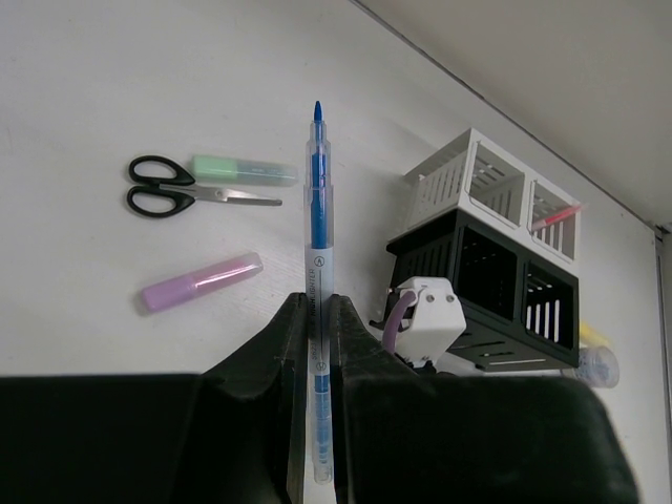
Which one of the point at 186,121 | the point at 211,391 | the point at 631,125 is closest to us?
the point at 211,391

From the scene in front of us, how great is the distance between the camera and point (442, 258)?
414mm

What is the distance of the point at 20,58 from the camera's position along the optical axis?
38.1cm

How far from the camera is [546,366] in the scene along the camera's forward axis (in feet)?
1.476

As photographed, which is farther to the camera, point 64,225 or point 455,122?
point 455,122

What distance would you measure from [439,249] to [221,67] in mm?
327

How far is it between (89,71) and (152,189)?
0.138 m

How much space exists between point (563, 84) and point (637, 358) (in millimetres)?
486

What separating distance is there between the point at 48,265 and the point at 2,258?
0.032 meters

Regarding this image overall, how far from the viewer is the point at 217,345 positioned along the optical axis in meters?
0.394

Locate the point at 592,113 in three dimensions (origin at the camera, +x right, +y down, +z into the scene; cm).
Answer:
(43.0, -24.4, 68.9)

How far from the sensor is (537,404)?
0.032 meters

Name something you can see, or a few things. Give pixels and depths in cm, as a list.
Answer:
- purple marker (201, 281): 38.8 cm
- blue pen (318, 210): 13.2 cm
- green highlighter (245, 169): 44.2 cm
- pink pen (554, 217): 50.6 cm

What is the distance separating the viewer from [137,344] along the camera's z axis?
0.363 metres

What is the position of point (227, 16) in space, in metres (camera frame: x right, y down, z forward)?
(-0.138, -0.298, 0.502)

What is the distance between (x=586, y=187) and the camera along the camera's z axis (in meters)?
0.783

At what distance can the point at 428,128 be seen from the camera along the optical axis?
24.26 inches

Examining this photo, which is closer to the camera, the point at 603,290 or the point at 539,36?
the point at 539,36
